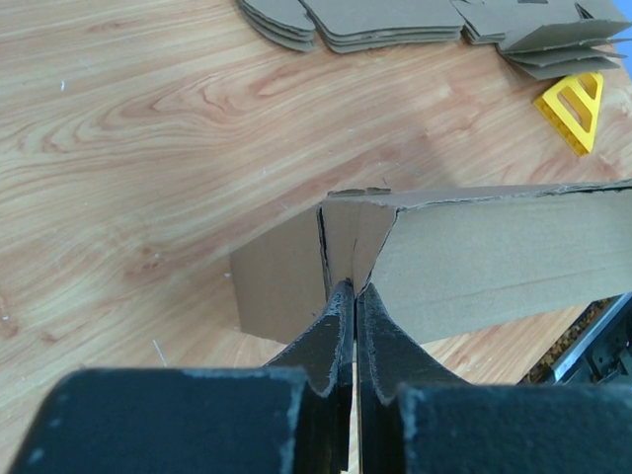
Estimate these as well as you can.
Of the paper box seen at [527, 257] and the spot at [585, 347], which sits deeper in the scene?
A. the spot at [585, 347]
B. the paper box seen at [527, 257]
A
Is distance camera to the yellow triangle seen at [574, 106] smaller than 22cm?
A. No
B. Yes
A
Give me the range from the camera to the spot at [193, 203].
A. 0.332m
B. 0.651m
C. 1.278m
A
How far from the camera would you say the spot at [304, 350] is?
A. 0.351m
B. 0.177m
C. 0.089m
C
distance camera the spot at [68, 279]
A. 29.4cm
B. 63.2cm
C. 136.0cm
A
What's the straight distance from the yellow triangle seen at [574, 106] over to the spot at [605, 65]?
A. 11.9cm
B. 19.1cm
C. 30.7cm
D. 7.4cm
D
